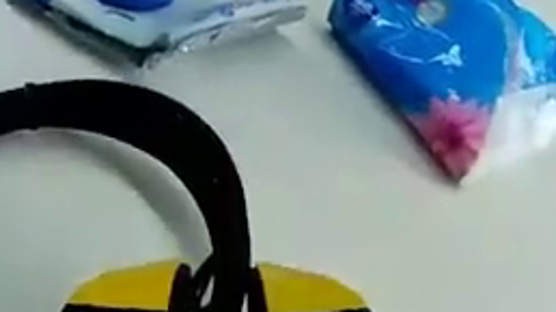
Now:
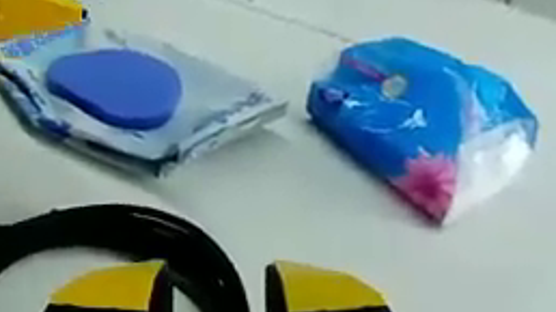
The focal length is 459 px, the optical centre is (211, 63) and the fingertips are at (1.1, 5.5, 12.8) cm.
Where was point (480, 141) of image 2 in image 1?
[520, 98]
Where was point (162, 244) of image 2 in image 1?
[153, 131]
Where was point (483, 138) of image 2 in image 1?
[523, 96]
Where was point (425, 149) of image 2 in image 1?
[456, 92]
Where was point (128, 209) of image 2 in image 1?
[117, 87]
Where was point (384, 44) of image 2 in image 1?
out of view
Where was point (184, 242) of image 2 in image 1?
[178, 130]
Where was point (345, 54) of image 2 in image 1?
out of view
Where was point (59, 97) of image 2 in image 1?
out of view
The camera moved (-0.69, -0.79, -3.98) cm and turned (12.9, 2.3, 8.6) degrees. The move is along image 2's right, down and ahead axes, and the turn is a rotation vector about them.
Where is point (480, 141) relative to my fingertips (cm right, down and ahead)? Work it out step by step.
In image 1: (520, 98)
Lens distortion: too large to triangulate
Estimated depth ≈ 22.3 cm
Right of the camera ≈ 15.1 cm
Down from the camera ≈ 4.4 cm
From the fingertips = (right, down, depth) - fingertips = (15.1, 4.4, 22.3) - (1.1, 5.5, 12.8) = (14.0, -1.1, 9.5) cm
If I closed now, would that point be between the fingertips? no
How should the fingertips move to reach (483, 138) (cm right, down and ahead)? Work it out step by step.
In image 1: (523, 96)
Lens distortion: too large to triangulate
Estimated depth ≈ 22.3 cm
Right of the camera ≈ 15.3 cm
Down from the camera ≈ 4.3 cm
From the fingertips = (right, down, depth) - fingertips = (15.3, 4.3, 22.3) - (1.1, 5.5, 12.8) = (14.2, -1.2, 9.5) cm
If I closed now, would that point be between the fingertips? no
